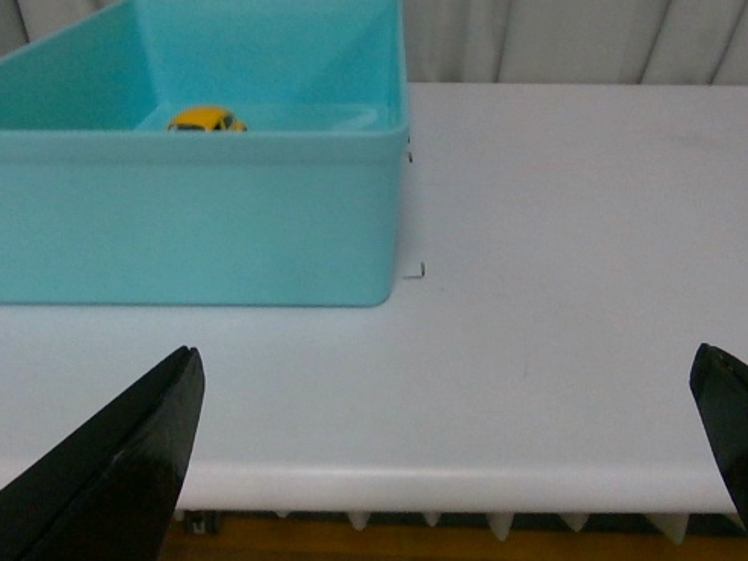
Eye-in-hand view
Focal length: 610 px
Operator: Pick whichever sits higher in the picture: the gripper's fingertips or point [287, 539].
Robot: the gripper's fingertips
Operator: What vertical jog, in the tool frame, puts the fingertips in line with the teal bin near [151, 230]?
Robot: 9 cm down
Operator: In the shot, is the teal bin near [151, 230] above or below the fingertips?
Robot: above
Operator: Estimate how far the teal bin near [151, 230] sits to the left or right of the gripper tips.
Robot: 13 cm to the left
